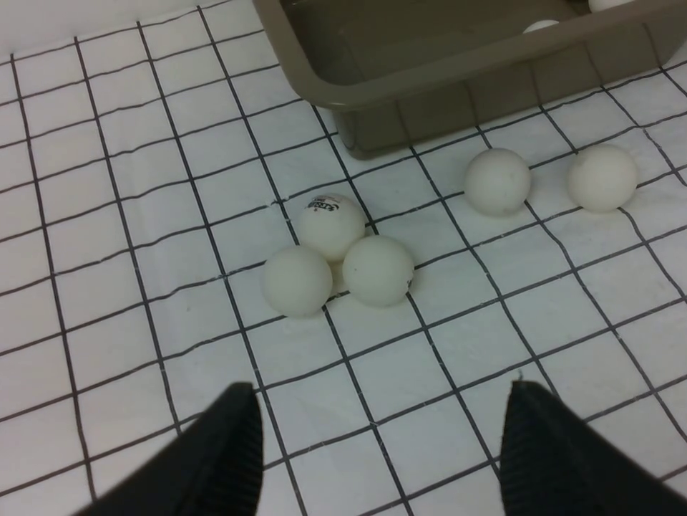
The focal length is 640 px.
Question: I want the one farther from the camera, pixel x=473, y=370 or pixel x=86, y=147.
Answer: Pixel x=86, y=147 sits farther back.

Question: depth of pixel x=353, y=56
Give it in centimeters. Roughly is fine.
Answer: Pixel x=353, y=56 sits about 48 cm away.

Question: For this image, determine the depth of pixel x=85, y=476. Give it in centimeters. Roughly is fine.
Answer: Roughly 33 cm from the viewpoint.

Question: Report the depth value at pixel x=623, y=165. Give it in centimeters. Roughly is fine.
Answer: Pixel x=623, y=165 sits about 37 cm away.

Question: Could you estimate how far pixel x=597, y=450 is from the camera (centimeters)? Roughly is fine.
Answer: Roughly 9 cm.

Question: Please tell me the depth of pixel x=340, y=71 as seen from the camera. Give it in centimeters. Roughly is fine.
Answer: It's about 47 cm away.

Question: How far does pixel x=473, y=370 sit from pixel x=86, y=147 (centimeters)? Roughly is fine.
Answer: About 30 cm.

